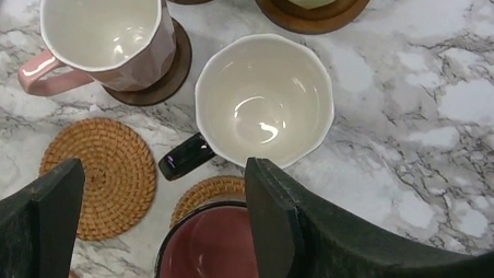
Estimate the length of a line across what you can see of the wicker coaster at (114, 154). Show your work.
Real size ~ 10.6 cm
Edge pixels: (73, 123), (132, 225)
Size in the image = sqrt((132 - 73)**2 + (225 - 123)**2) = 118 px
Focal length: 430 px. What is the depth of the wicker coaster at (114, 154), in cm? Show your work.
Depth = focal length * real size / size in the image = 430 * 10.6 / 118 = 38.6 cm
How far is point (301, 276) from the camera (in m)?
0.086
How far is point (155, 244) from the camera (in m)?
0.372
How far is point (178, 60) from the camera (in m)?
0.386
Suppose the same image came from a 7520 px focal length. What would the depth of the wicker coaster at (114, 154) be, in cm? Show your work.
Depth = focal length * real size / size in the image = 7520 * 10.6 / 118 = 675.5 cm
